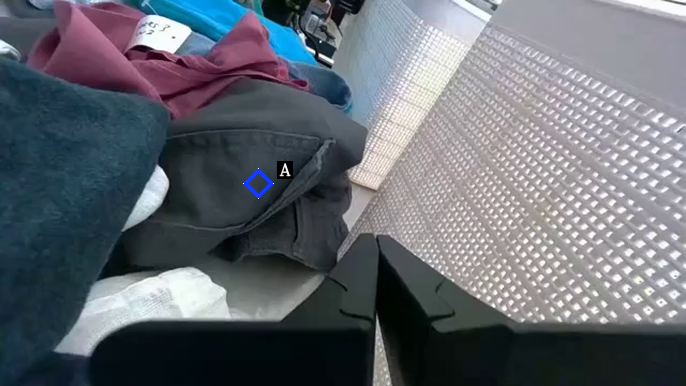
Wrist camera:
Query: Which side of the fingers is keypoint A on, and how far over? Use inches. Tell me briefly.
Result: Close to 2.4 in left.
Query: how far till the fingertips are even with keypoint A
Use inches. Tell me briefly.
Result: Around 3.9 in to go.
